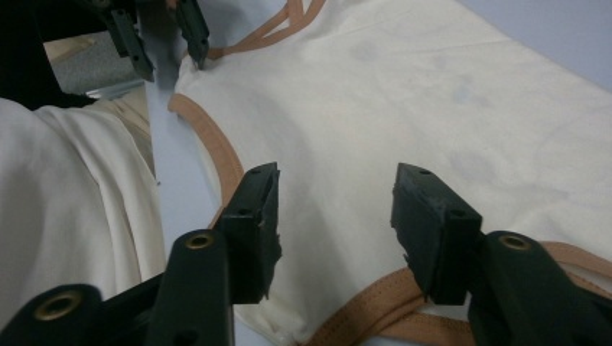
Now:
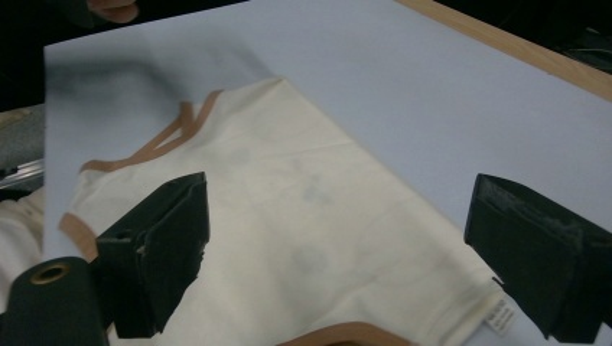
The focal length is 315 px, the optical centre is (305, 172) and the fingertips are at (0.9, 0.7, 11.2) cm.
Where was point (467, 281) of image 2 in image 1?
out of view
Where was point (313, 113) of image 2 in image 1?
[452, 8]
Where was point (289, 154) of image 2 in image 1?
[427, 51]
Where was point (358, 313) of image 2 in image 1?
[553, 233]
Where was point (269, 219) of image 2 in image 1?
[413, 119]
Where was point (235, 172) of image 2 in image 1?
[363, 67]
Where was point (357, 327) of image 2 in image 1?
[556, 248]
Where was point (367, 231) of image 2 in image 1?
[546, 141]
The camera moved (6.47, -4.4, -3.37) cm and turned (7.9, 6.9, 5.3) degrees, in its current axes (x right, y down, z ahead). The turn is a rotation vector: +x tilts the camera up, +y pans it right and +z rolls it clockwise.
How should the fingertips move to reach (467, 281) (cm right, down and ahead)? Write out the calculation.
In image 1: out of view, so can't triangulate
Estimated depth ≈ 19.1 cm
Right of the camera = (x - centre x) × depth / focal length = (467 - 305) × 19.1 / 315 = 9.8 cm
Down from the camera = (y - centre y) × depth / focal length = (281 - 172) × 19.1 / 315 = 6.6 cm
From the fingertips = (right, down, depth) - fingertips = (9.8, 6.6, 19.1) - (0.9, 0.7, 11.2) = (8.9, 5.9, 7.9) cm
Between the fingers? no
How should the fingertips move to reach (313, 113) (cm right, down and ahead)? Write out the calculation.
In image 1: (452, 8)
Lens distortion: small
Without the rotation = (452, 8) rotated by (-7.9, -6.9, -5.3) degrees = (389, 56)
Disparity in x = 389 - 313 = 76 px
Pixels from centre = 389 - 305 = 84 px
Depth = (focal length × move right - pixels from centre × move ahead) / disparity = (315 × 6.47 - 84 × (-3.37)) / 76 = (2038.05 - (-283.08)) / 76 = 2321.13 / 76 = 30.5 cm
Right of the camera = (x - centre x) × depth / focal length = (313 - 305) × 30.5 / 315 = 0.8 cm
Down from the camera = (y - centre y) × depth / focal length = (113 - 172) × 30.5 / 315 = -5.7 cm
From the fingertips = (right, down, depth) - fingertips = (0.8, -5.7, 30.5) - (0.9, 0.7, 11.2) = (-0.1, -6.4, 19.3) cm
Between the fingers? no
